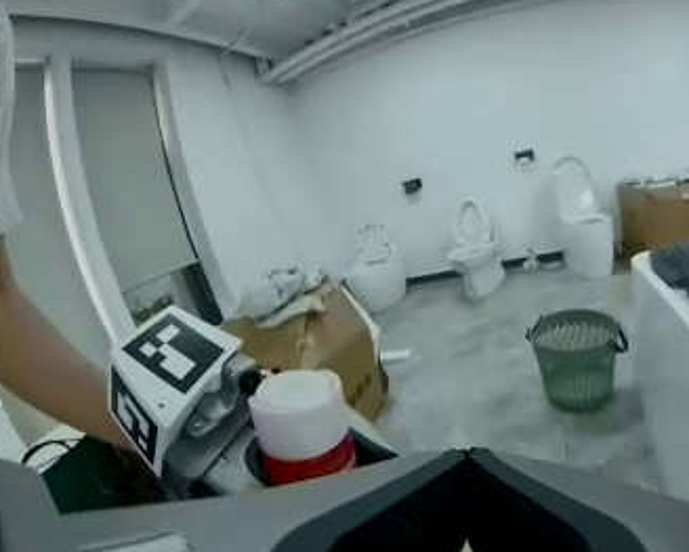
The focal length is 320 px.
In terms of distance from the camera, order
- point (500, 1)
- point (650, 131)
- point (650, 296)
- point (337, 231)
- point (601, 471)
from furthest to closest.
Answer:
point (337, 231) → point (500, 1) → point (650, 131) → point (601, 471) → point (650, 296)

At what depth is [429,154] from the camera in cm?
285.2

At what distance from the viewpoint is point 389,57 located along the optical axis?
109.64 inches

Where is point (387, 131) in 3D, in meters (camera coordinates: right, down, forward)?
(0.349, -1.417, 3.007)

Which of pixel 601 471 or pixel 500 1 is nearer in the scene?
pixel 601 471

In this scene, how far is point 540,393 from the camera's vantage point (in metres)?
1.08

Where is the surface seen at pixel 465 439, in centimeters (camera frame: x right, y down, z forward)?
(41.8, 63.0, 105.3)

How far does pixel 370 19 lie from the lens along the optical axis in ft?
7.79

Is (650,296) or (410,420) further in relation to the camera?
(410,420)

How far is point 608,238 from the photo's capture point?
1736 mm

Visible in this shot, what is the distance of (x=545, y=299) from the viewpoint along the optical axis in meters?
1.88

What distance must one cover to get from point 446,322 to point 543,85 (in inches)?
86.78

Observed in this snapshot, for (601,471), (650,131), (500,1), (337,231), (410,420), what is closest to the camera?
(601,471)

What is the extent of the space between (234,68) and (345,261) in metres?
2.24

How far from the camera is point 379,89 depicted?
2928 mm

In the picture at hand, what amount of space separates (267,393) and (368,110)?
3.33 metres

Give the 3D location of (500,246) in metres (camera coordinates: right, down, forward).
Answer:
(1.436, -0.299, 2.719)

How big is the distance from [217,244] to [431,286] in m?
1.97

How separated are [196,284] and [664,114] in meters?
4.29

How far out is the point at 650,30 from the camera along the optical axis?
4.736ft

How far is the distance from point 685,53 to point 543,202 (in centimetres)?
194.6

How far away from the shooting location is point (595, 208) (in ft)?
6.56

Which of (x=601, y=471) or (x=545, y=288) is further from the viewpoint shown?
(x=545, y=288)
